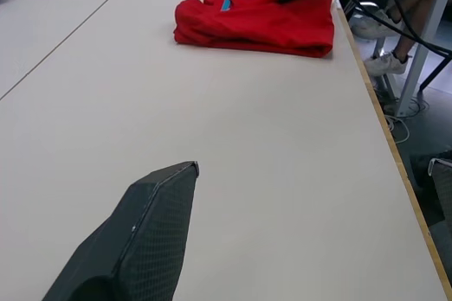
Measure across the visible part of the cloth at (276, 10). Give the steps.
Physical span ≈ 20.9 cm
Endpoints: (182, 1), (331, 16)
Apparent span = √((331 − 182)² + (16 − 1)²) = 150 px
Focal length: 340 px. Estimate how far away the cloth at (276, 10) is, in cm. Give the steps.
Distance from the camera = focal length × physical span ÷ apparent span = 340 × 20.9 ÷ 150 = 47.4 cm
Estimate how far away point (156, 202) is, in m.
0.070
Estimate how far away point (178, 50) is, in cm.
43.6
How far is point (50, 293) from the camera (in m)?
0.055
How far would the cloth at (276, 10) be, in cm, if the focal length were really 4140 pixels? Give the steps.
Distance from the camera = focal length × physical span ÷ apparent span = 4140 × 20.9 ÷ 150 = 576.8 cm
